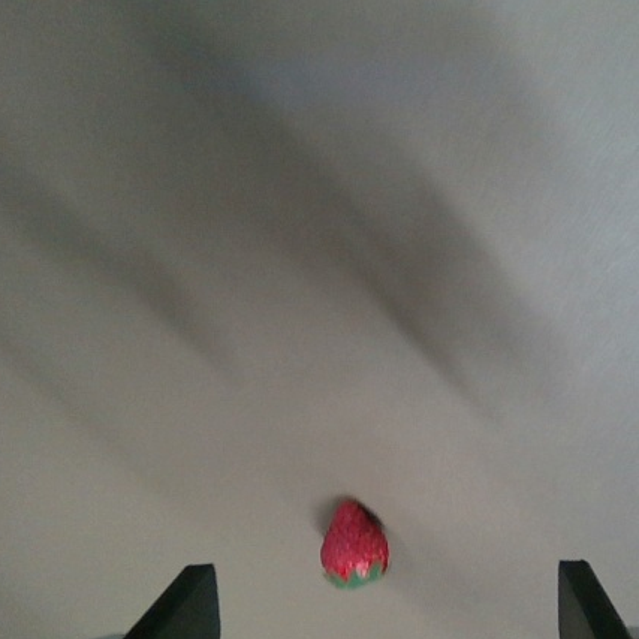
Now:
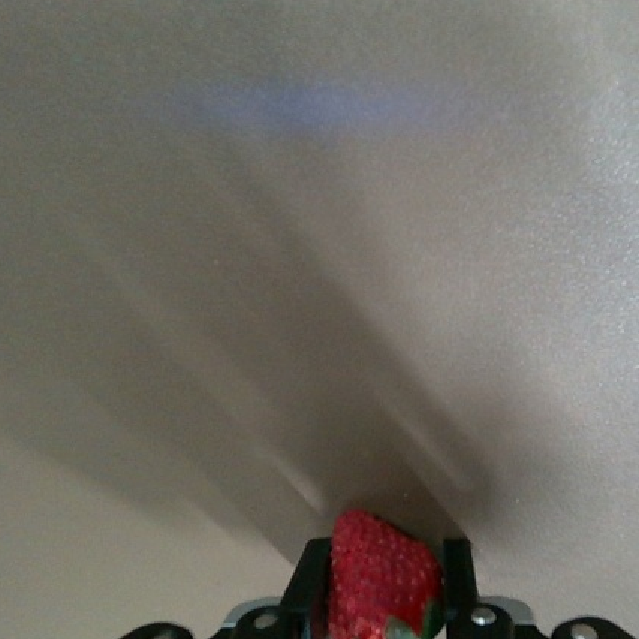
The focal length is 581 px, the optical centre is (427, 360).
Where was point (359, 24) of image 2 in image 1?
[334, 265]
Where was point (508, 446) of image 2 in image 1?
[436, 460]
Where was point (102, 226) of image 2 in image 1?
[217, 360]
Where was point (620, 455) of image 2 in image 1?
[498, 462]
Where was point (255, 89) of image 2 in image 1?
[287, 295]
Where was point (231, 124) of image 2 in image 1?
[277, 311]
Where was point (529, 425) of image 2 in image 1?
[445, 448]
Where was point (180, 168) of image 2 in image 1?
[254, 332]
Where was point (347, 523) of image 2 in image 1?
[354, 505]
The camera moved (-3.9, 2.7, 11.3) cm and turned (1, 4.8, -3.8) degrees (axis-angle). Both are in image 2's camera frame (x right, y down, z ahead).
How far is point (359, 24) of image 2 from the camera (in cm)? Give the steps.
Match in image 1: (334, 265)
Lens distortion: small
Without the rotation = (334, 265) rotated by (-1, -4.8, 3.8) degrees = (290, 266)
Disparity in y = 266 − 24 = 242 px
Pixels from centre = 266 − 360 = -94 px
Depth = (focal length × move down − pixels from centre × move ahead) ÷ disparity = (581 × 2.7 − (-94) × 11.3) ÷ 242 = (1568.7 − (-1062.2)) ÷ 242 = 2630.9 ÷ 242 = 10.9 cm
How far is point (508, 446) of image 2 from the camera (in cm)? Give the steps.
Match in image 1: (436, 460)
Lens distortion: small
Without the rotation = (436, 460) rotated by (-1, -4.8, 3.8) degrees = (380, 470)
Disparity in x = 380 − 508 = -128 px
Pixels from centre = 380 − 427 = -47 px
Depth = (focal length × move right − pixels from centre × move ahead) ÷ disparity = (581 × (-3.9) − (-47) × 11.3) ÷ (-128) = (-2265.9 − (-531.1)) ÷ (-128) = -1734.8 ÷ (-128) = 13.6 cm
